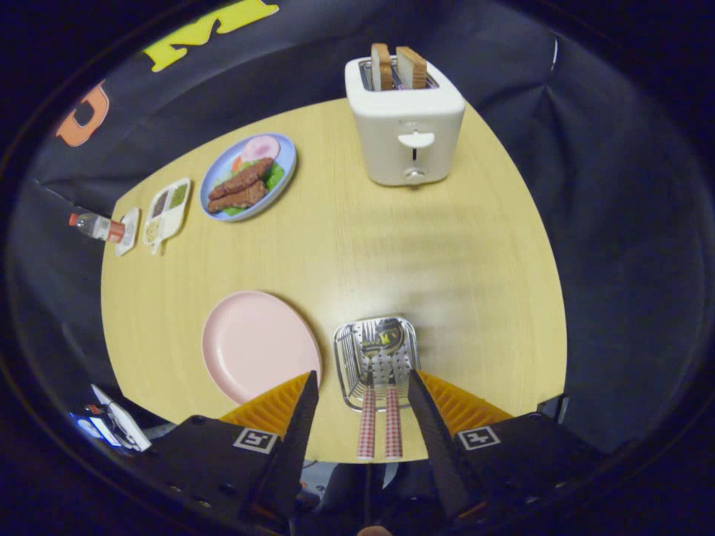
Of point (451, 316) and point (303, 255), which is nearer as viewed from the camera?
point (451, 316)

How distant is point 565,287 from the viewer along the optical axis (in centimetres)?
60.5

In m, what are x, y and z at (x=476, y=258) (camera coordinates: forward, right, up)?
(0.304, 0.164, 0.015)

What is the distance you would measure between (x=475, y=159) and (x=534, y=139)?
1.709 feet

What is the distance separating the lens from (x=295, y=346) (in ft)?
0.998

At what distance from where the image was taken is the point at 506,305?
28.1 centimetres

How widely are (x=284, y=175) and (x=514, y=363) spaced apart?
47.2cm

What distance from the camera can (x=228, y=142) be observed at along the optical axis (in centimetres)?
42.7

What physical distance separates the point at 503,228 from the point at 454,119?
0.200m

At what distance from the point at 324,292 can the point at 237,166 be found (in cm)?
33.0

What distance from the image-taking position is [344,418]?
0.894ft

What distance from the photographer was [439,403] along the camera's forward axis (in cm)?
9.2

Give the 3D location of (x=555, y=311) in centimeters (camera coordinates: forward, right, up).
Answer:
(26.3, 29.7, -7.4)

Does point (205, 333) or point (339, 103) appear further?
point (339, 103)

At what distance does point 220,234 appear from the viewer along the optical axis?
14.67 inches

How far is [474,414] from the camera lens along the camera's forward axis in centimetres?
7.6

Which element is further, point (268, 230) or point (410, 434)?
point (268, 230)
